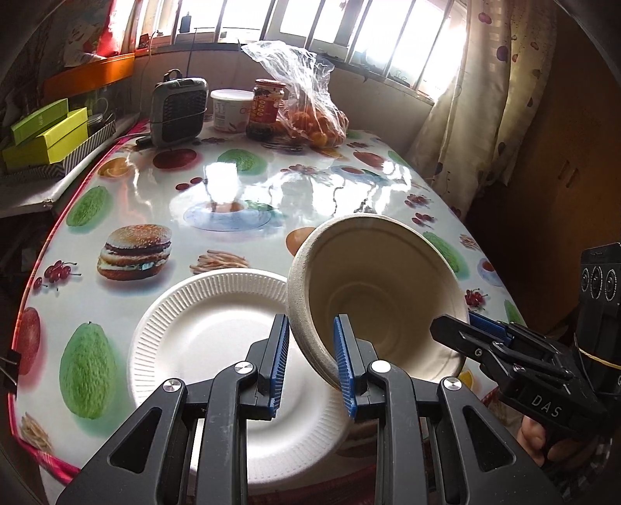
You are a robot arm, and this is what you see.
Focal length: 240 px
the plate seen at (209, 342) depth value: 17.3 centimetres
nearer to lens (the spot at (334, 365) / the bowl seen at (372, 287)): The spot at (334, 365)
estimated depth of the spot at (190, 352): 16.2 centimetres
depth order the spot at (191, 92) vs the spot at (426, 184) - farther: The spot at (426, 184)
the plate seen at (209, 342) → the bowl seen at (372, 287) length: 13.9 centimetres
